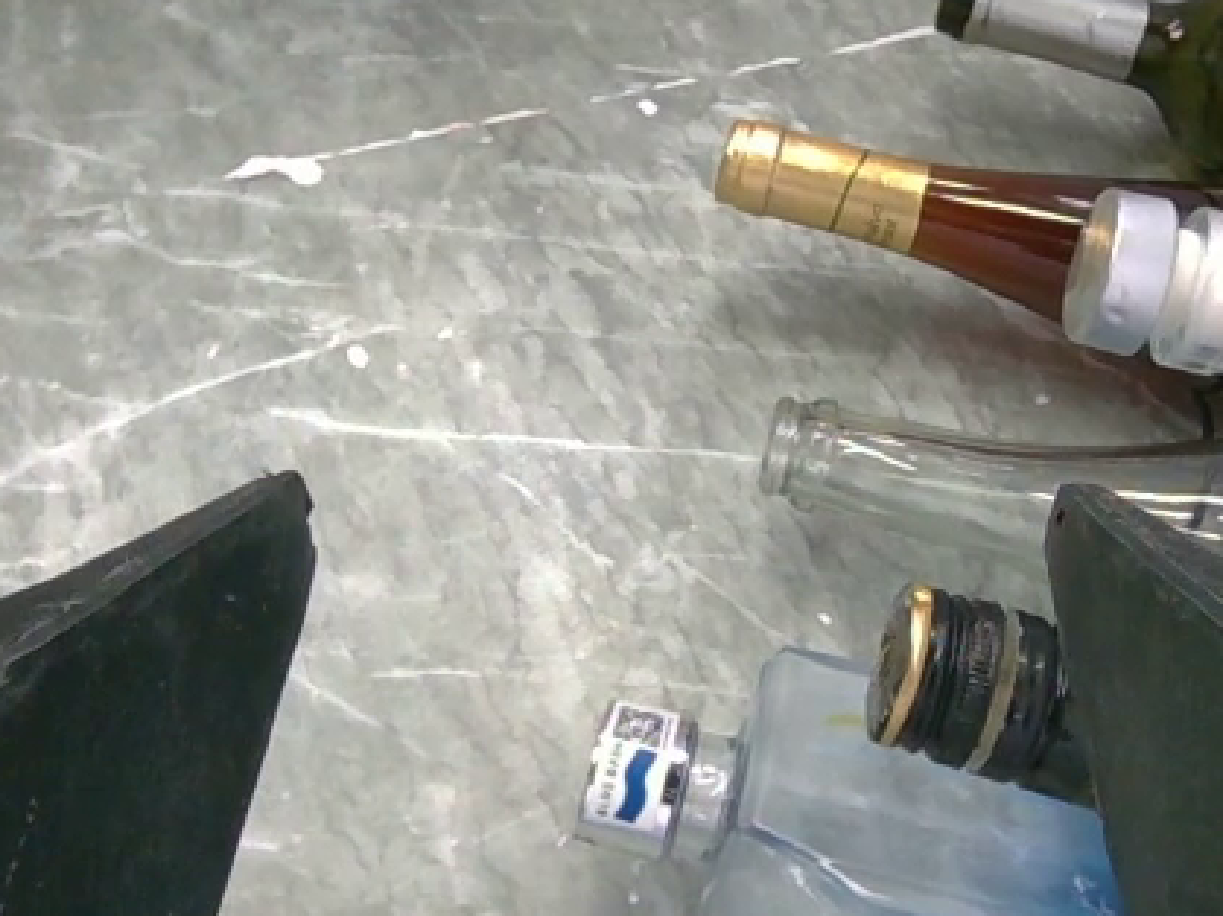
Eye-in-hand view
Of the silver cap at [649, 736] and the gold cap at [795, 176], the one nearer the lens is the silver cap.
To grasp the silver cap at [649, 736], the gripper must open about 2.3 centimetres.
